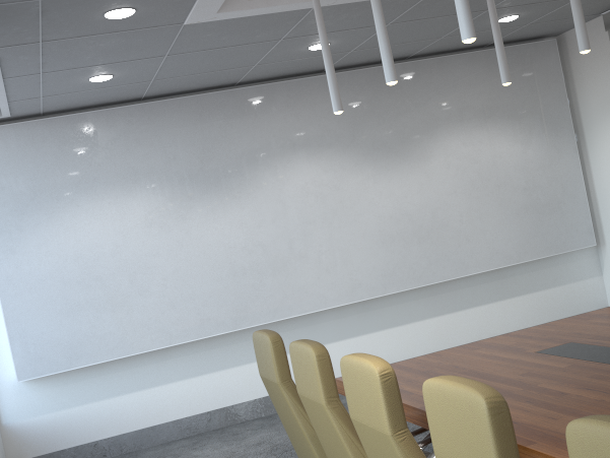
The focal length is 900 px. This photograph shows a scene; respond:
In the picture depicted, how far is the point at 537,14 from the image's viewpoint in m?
9.04

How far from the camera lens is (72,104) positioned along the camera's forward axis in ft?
28.7

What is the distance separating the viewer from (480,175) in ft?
33.3

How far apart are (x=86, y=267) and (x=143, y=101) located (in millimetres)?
1827

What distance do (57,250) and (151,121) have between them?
1596 millimetres

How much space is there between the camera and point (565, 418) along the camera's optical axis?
12.5 ft

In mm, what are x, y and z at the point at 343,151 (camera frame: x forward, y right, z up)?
(9722, 417, 831)

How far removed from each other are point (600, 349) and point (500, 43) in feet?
8.38

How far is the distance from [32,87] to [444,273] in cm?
481

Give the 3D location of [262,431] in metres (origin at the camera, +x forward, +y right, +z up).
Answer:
(8.85, -0.42, -1.99)

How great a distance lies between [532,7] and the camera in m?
8.60

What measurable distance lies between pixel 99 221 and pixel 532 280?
5.00 metres

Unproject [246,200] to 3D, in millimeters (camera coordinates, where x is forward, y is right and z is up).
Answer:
(9397, -613, 295)

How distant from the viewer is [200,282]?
9227mm

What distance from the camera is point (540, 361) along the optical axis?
510 centimetres

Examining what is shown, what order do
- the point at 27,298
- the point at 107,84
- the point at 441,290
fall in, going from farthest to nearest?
the point at 441,290 → the point at 27,298 → the point at 107,84

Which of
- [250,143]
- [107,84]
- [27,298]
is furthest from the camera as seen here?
[250,143]

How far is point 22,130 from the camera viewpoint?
8.81 metres

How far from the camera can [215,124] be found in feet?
30.7

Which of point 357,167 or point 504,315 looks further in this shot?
point 504,315

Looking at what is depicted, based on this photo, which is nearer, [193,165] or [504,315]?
[193,165]

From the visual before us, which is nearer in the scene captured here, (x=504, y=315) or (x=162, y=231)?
(x=162, y=231)

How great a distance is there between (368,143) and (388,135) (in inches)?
9.7
